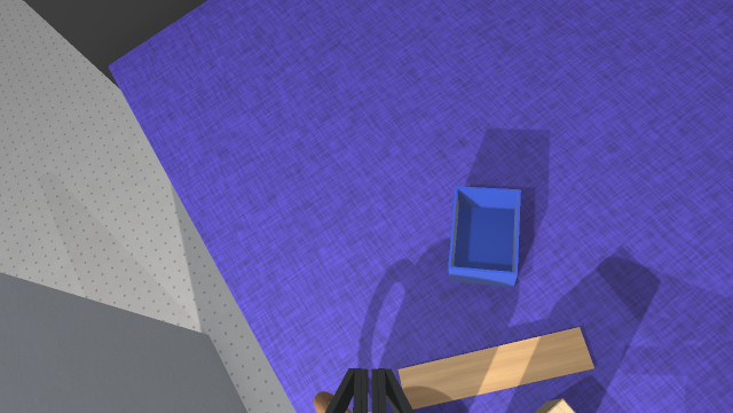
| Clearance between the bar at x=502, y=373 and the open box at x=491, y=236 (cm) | 4.5 |
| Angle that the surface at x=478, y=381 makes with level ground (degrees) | 0 |
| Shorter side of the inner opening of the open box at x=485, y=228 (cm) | 4.9 |
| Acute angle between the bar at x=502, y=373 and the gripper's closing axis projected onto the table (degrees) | 12 |
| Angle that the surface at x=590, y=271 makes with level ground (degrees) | 0 |
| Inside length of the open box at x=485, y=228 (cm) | 6.7 |
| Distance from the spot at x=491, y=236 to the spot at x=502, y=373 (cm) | 11.5 |
